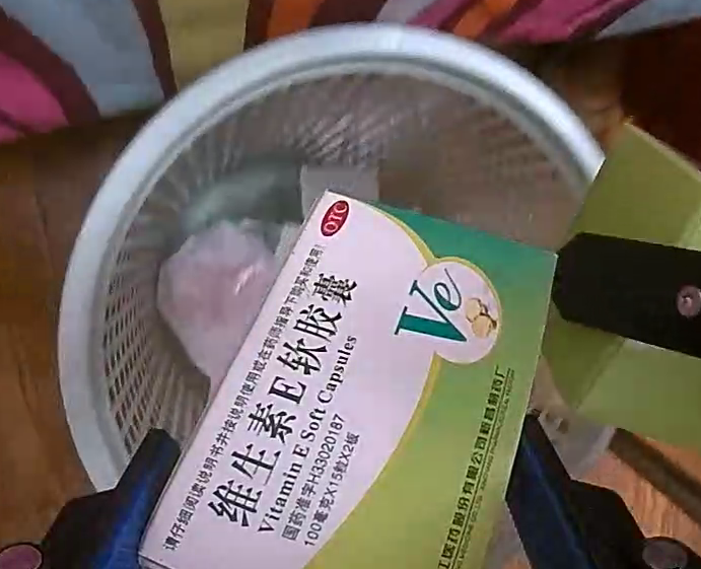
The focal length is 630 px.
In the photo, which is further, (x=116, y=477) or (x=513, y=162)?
(x=513, y=162)

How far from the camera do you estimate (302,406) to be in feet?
0.330

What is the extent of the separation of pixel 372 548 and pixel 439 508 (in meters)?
0.013

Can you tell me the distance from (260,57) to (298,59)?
0.014 metres

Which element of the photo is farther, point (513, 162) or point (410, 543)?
point (513, 162)

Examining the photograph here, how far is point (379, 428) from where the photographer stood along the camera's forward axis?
0.100 m

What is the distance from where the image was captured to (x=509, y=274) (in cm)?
12.0

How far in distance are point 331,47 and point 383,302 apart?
0.136 m

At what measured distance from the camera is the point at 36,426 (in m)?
0.416

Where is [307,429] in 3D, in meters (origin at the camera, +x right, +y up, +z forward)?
(-0.007, -0.023, 0.098)

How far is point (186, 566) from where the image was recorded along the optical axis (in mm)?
84

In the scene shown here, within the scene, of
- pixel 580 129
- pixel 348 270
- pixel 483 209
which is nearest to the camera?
pixel 348 270

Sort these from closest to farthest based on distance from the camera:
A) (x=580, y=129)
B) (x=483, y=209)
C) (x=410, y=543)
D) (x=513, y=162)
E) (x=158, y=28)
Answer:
(x=410, y=543) → (x=158, y=28) → (x=580, y=129) → (x=513, y=162) → (x=483, y=209)

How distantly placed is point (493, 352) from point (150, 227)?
197mm

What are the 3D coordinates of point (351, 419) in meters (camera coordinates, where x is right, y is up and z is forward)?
(0.000, -0.022, 0.100)

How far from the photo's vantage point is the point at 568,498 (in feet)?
0.287

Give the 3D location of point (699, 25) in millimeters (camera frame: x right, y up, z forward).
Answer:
(217, 161, 321)

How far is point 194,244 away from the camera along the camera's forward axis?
34.9 cm

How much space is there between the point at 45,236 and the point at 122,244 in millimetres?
228

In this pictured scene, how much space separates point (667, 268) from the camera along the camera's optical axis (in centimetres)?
10.1

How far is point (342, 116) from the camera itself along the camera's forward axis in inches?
11.32

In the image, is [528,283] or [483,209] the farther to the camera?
[483,209]

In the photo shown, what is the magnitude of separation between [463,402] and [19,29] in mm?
148
